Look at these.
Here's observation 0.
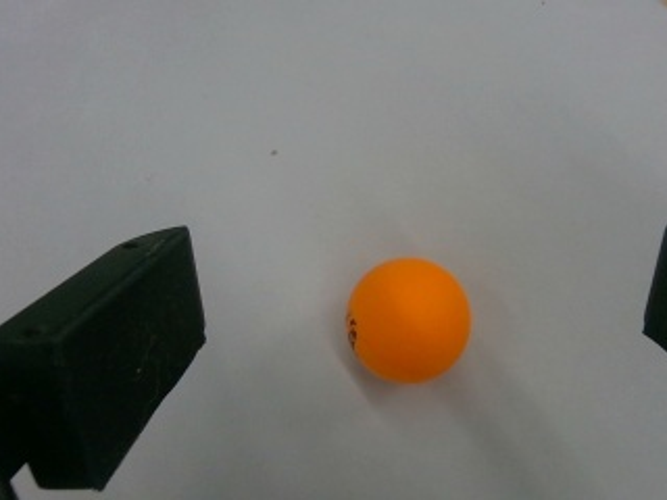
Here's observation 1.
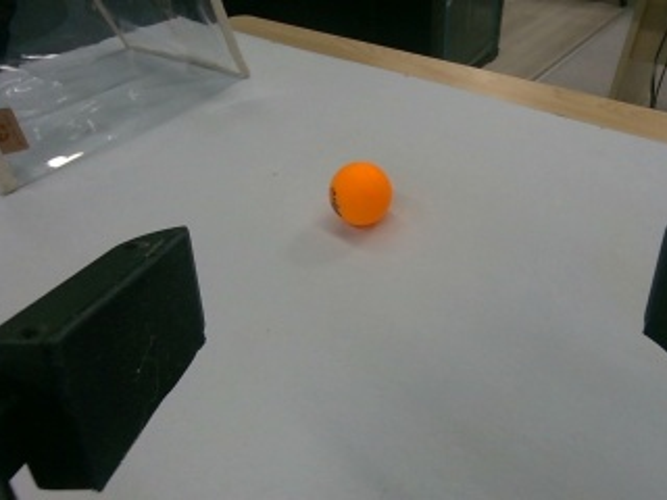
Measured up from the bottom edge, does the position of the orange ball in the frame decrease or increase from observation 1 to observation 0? decrease
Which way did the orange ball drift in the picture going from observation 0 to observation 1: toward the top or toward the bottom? toward the top
